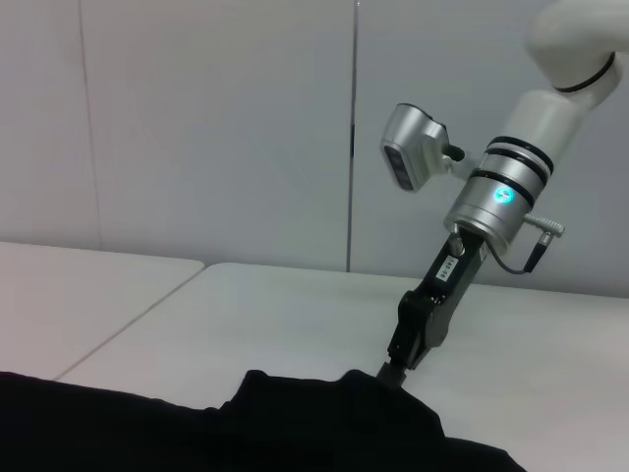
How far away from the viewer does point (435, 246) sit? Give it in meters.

roughly 0.813 meters

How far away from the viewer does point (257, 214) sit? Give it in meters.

roughly 0.855 meters

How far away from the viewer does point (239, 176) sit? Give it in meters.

roughly 0.845 meters

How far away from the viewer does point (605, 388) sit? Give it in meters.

roughly 0.536 meters

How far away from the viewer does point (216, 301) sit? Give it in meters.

roughly 0.721 meters

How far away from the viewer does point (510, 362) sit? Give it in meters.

roughly 0.582 meters

